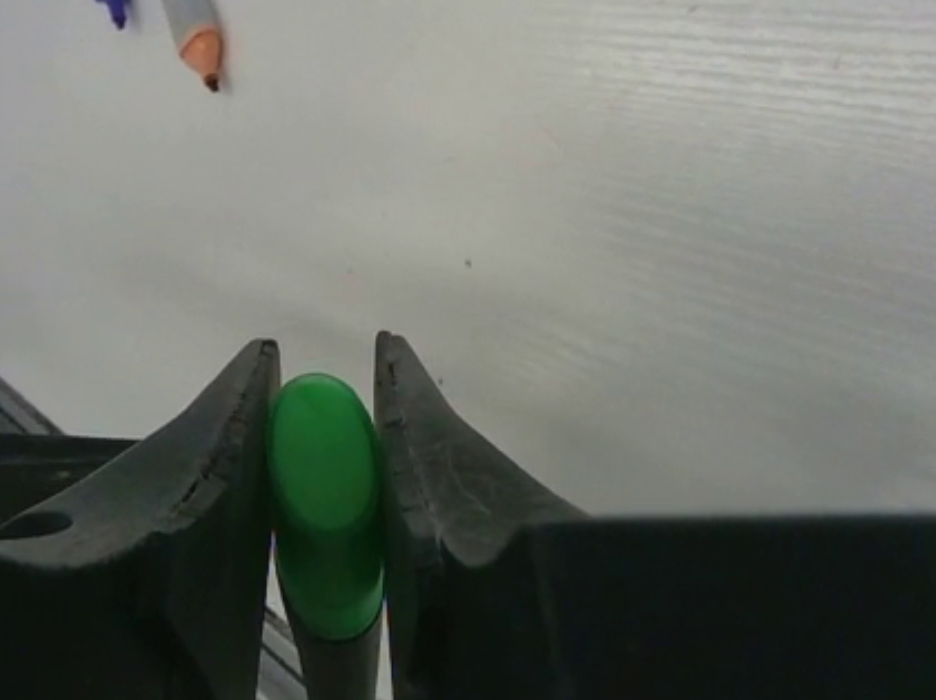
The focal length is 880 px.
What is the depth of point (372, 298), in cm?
33.7
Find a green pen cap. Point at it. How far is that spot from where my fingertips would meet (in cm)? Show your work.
Where the fingertips would meet: at (329, 357), depth ≈ 14.9 cm
Green pen cap: at (323, 450), depth ≈ 12.3 cm
Ahead = object depth - fingertip depth = 12.3 - 14.9 = -2.6 cm
Right of the fingertips ≈ 0.0 cm
Down from the fingertips ≈ 1.0 cm
Straight-line distance = sqrt(ahead^2 + right^2 + down^2) = sqrt((-2.6)^2 + 0.0^2 + 1.0^2) = 2.8 cm
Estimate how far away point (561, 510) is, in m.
0.079
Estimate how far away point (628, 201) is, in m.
0.260
